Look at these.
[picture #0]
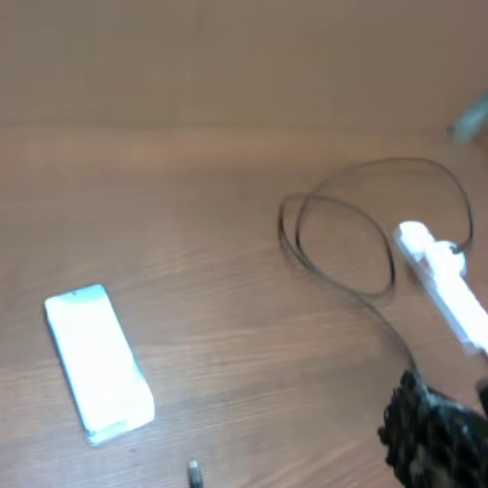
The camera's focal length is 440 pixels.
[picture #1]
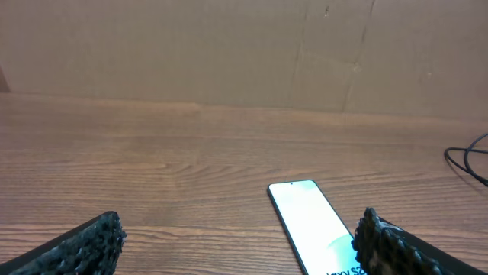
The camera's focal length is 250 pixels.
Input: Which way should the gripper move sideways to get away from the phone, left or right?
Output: left
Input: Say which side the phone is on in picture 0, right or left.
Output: left
